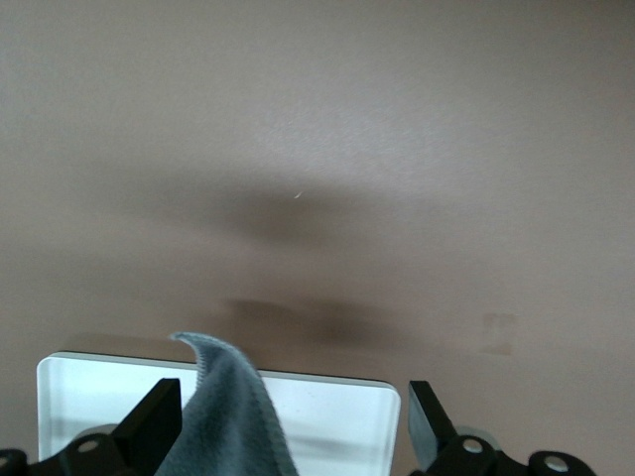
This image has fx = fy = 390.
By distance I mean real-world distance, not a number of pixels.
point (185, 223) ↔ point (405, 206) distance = 14cm
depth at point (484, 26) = 22cm
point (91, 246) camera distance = 24cm
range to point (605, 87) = 23cm
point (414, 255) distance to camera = 25cm
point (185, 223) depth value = 24cm
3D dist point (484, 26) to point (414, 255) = 14cm
